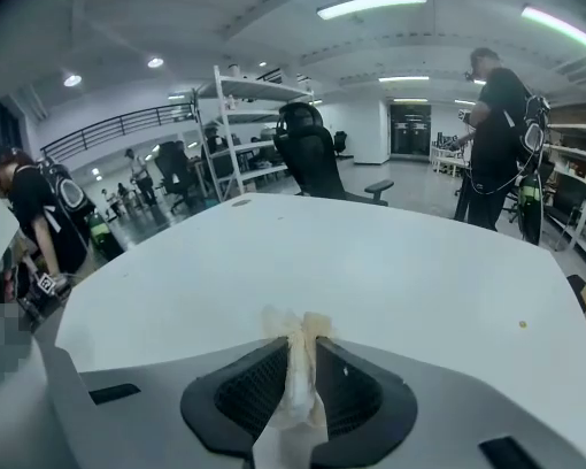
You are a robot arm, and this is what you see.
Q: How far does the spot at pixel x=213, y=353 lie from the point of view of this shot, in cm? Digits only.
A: 11.4
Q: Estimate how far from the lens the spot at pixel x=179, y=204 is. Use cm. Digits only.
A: 313.2
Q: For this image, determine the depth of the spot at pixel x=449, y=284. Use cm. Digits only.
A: 13.4
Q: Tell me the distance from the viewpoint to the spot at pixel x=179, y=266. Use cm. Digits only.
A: 24.7
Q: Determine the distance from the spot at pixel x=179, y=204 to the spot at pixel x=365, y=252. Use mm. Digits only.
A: 3792
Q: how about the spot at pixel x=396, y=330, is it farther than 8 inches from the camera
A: Nope
